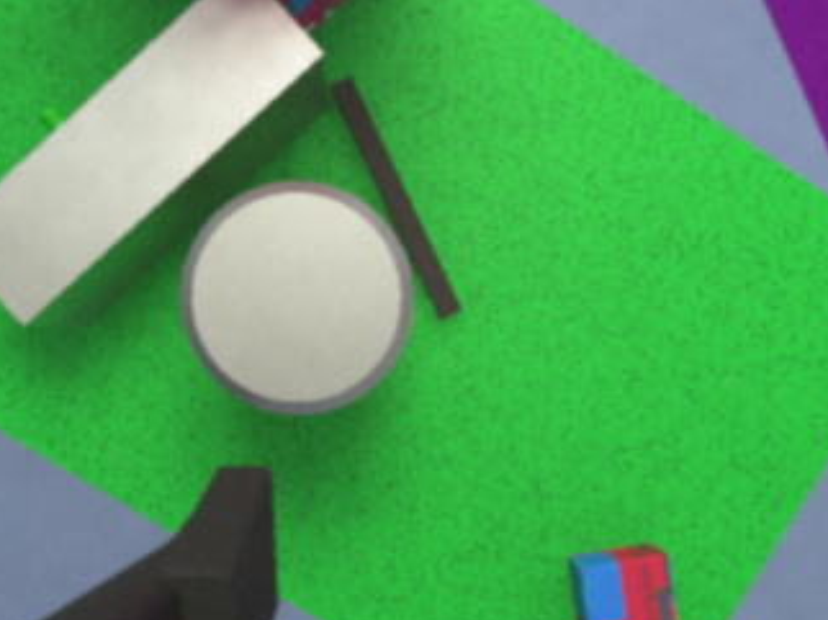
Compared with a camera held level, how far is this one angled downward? Roughly 86°.
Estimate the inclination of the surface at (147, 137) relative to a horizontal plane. Roughly 0°.
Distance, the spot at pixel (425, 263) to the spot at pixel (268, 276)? Roughly 5 inches.
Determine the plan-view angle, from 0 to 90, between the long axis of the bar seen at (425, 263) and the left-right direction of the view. Roughly 64°.
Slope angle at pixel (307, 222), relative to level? Roughly 0°.
